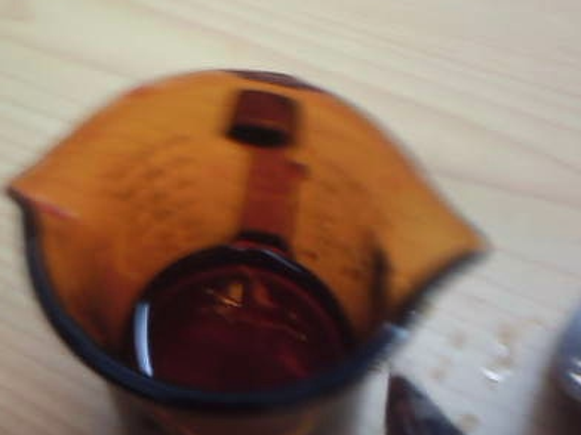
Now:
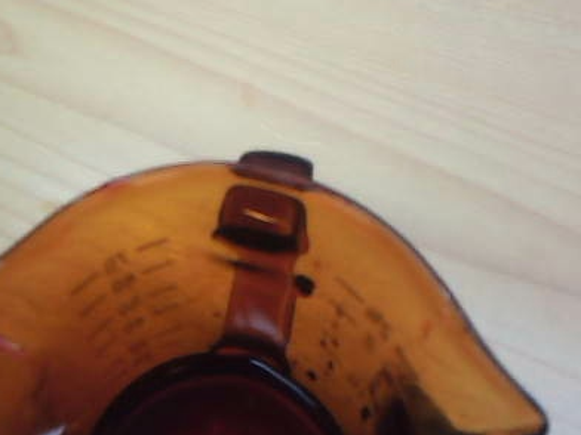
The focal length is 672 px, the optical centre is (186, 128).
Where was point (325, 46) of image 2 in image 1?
[304, 0]
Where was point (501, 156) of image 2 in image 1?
[460, 84]
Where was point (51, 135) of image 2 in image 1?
[61, 86]
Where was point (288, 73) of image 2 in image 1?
[271, 25]
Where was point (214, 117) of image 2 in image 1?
[206, 65]
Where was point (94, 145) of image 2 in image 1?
[100, 93]
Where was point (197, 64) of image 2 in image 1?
[190, 21]
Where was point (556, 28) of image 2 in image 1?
out of view
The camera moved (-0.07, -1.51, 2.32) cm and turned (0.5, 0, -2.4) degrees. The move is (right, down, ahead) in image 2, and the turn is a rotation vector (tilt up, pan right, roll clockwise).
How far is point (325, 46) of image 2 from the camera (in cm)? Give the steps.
In image 1: (304, 0)
Lens distortion: small
With the camera's turn undone = (304, 0) rotated by (-0.5, 0, 2.4) degrees = (309, 11)
Parallax in y = 11 - 46 = -35 px
Pixels from centre = 11 - 128 = -117 px
Depth = (focal length * move down - pixels from centre * move ahead) / parallax = (672 * (-1.51) - (-117) * 2.32) / (-35) = (-1014.72 - (-271.44)) / (-35) = -743.28 / (-35) = 21.2 cm
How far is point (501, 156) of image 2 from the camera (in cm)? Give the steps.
In image 1: (460, 84)
Lens distortion: small
With the camera's turn undone = (460, 84) rotated by (-0.5, 0, 2.4) degrees = (461, 101)
Parallax in y = 101 - 156 = -55 px
Pixels from centre = 101 - 128 = -27 px
Depth = (focal length * move down - pixels from centre * move ahead) / parallax = (672 * (-1.51) - (-27) * 2.32) / (-55) = (-1014.72 - (-62.64)) / (-55) = -952.08 / (-55) = 17.3 cm
